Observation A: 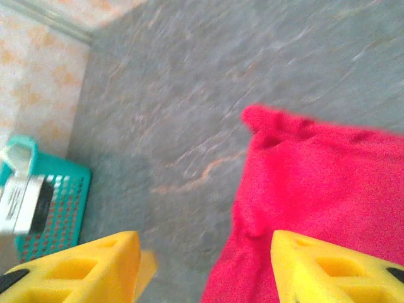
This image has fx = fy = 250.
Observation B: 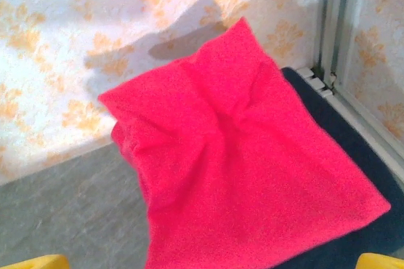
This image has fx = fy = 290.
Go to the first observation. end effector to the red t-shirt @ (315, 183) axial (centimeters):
7.8
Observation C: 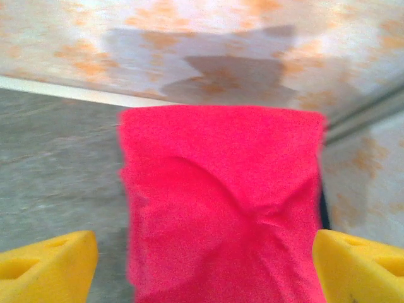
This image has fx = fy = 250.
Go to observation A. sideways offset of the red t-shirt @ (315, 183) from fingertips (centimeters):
7.9 to the right
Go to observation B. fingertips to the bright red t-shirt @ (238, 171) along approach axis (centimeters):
11.7
